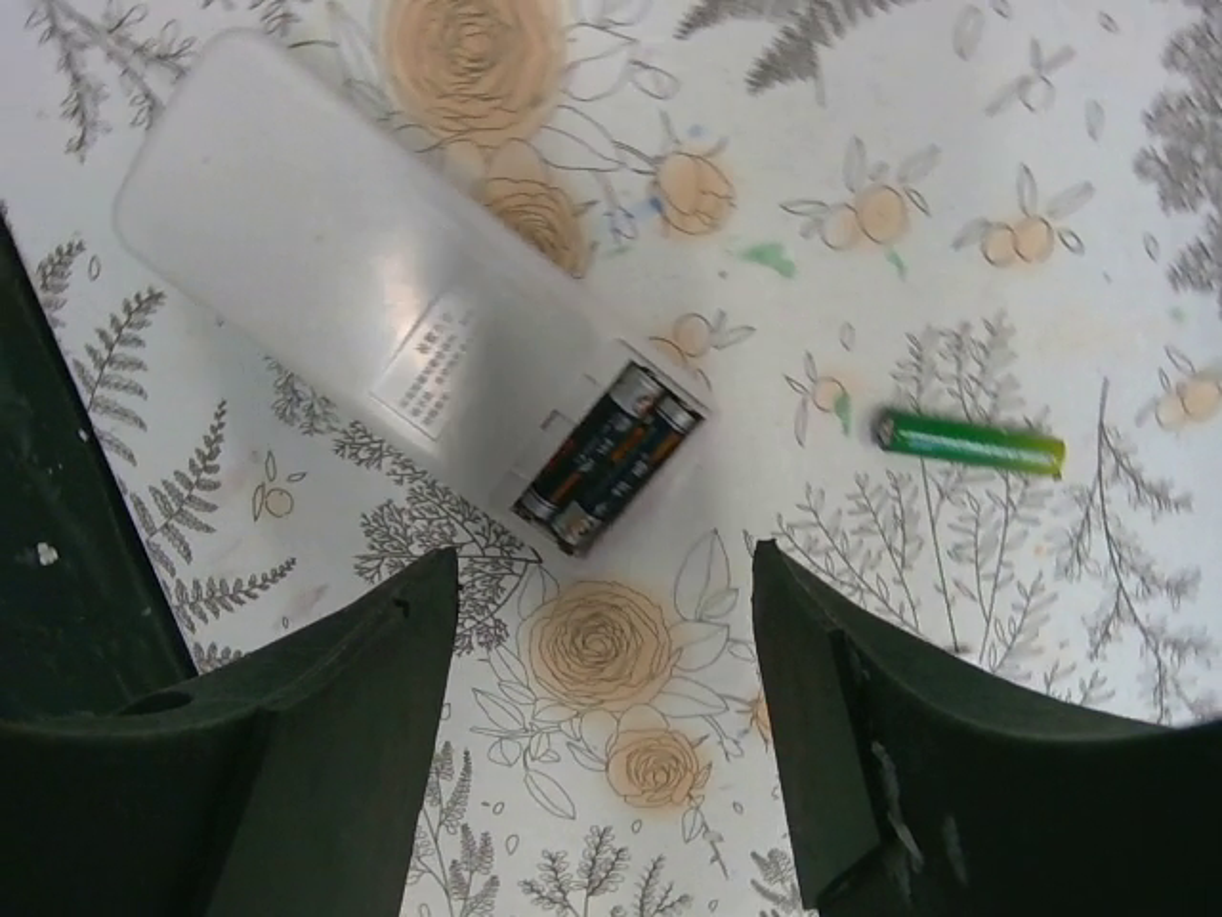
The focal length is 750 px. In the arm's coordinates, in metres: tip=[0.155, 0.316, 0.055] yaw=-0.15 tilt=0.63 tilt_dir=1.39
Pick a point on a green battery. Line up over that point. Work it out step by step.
Green battery: pixel (913, 434)
Spot straight below the gripper: (603, 520)
Error right in the picture ≈ 0.073 m
Error up in the picture ≈ 0.019 m
Picture right, in the arm's axes = (cos(yaw), sin(yaw)) = (cos(-0.15), sin(-0.15)) = (0.989, -0.149)
Picture up, in the arm's axes = (-sin(yaw), cos(yaw)) = (0.149, 0.989)
Move = error right · picture right + error up · picture up = 0.073 · (0.989, -0.149) + 0.019 · (0.149, 0.989) = (0.075, 0.008) m
Target = tip + move = (0.155, 0.316) + (0.075, 0.008) = (0.230, 0.324) m
Length of the move = √(0.075² + 0.008²) = 0.075 m
Lined up already (within 0.02 m)? 0.075 ≥ 0.02, so no
